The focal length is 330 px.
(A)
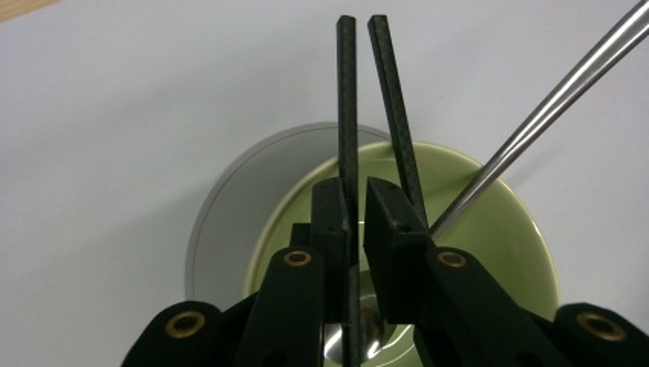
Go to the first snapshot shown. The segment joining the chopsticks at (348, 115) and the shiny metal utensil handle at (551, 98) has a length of 7.7 cm.
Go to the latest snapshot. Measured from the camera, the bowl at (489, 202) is 14.1 cm away.
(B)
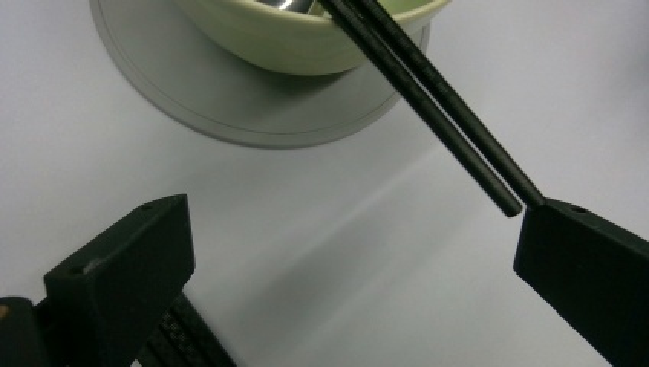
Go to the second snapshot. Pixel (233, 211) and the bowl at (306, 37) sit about 7.7 cm from each other.
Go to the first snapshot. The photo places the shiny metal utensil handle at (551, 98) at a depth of 11.7 cm.
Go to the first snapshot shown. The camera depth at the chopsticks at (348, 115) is 9.7 cm.
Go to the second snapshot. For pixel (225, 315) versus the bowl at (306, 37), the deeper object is pixel (225, 315).
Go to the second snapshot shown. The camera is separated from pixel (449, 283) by 15.0 cm.
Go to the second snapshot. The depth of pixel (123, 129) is 13.6 cm.
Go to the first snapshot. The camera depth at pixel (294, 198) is 9.6 cm.
